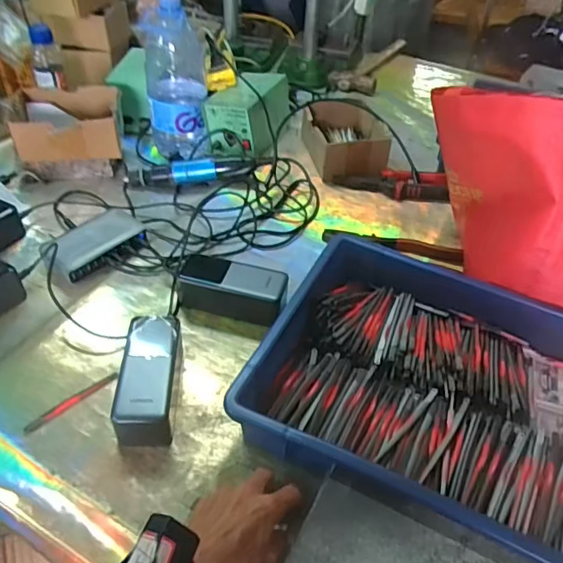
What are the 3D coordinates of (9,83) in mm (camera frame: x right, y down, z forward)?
(-694, -503, 1284)

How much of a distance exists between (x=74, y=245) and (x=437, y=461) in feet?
1.617

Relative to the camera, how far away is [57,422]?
507mm

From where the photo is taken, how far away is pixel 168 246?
2.266ft

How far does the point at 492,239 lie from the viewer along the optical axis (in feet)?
1.989

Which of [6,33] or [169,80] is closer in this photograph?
[169,80]

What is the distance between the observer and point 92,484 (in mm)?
469

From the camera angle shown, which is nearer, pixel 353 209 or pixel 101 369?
pixel 101 369

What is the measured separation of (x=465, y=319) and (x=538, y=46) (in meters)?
1.282

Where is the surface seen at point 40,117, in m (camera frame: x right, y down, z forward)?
(-0.386, -0.263, 0.808)

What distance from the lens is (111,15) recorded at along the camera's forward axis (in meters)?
1.021

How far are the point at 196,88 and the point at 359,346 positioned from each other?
1.750 feet

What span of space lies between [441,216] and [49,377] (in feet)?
1.944

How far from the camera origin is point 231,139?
2.739 feet

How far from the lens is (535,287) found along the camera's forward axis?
1.821ft

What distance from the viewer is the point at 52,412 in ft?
1.681

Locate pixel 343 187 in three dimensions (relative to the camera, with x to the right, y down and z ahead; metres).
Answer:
(0.102, -0.154, 0.825)

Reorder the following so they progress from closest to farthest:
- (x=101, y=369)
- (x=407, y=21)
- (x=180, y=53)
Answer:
(x=101, y=369) → (x=180, y=53) → (x=407, y=21)

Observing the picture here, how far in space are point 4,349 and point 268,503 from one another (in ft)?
1.205

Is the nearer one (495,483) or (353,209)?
(495,483)

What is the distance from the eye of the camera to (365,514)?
0.408 metres

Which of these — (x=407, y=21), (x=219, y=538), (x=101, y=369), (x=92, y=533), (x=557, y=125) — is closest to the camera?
(x=219, y=538)

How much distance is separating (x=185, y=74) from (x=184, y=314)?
16.08 inches
